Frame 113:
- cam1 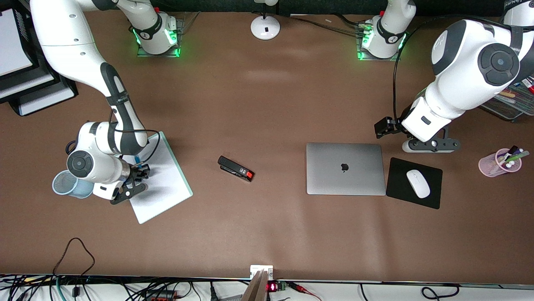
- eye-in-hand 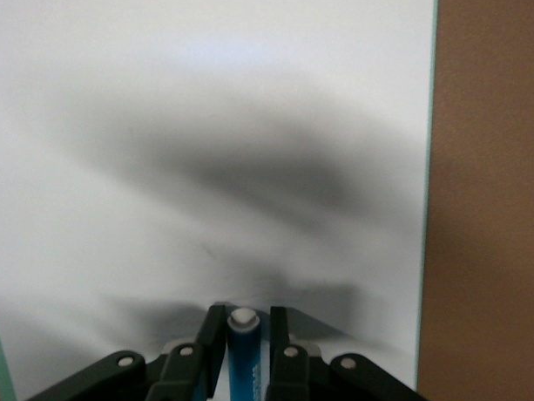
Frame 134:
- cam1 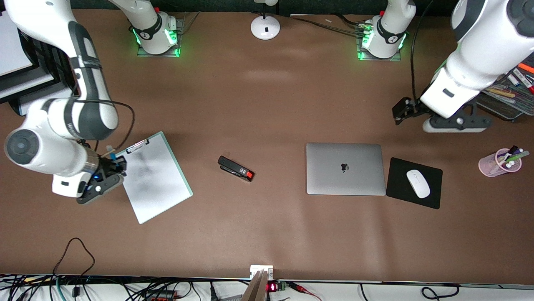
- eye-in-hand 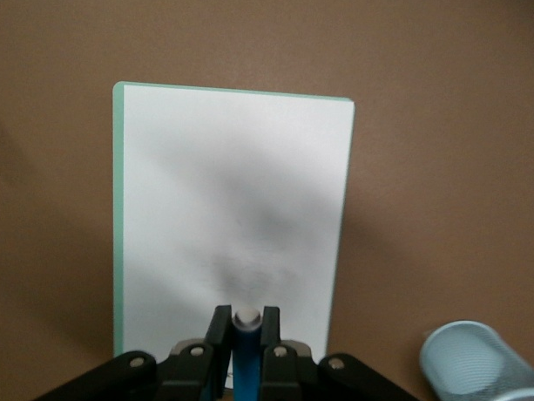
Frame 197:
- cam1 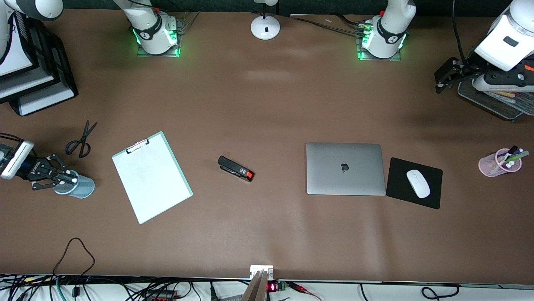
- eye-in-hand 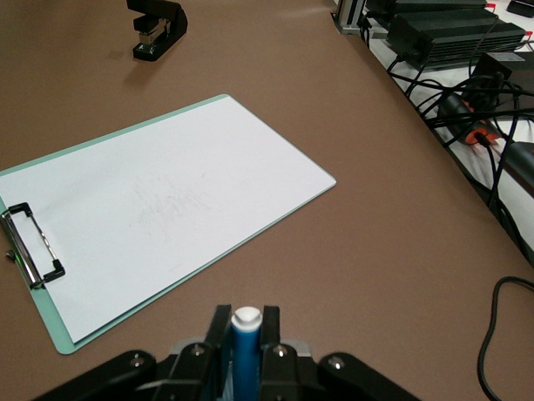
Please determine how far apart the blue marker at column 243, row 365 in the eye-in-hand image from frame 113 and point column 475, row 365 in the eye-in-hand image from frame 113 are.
My estimate is 4.5 inches.
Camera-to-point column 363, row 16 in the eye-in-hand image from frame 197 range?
29.1 inches from the camera.
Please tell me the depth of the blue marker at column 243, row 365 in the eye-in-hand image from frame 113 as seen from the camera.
It's roughly 5.9 inches from the lens.
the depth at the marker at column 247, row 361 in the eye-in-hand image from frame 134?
6.0 inches, roughly.
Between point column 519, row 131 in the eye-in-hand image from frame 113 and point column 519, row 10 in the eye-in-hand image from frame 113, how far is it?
roughly 1.8 inches
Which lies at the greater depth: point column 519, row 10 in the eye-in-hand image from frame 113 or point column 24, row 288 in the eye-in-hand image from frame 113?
Point column 24, row 288 in the eye-in-hand image from frame 113 is more distant.
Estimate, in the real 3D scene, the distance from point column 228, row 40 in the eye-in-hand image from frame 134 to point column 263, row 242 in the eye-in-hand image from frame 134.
Approximately 7.4 inches.
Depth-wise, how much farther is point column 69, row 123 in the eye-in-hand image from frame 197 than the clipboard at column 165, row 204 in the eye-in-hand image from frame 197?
Roughly 2.8 inches farther from the camera.
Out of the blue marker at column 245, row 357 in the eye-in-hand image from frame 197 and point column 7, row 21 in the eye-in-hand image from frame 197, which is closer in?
The blue marker at column 245, row 357 in the eye-in-hand image from frame 197 is in front.
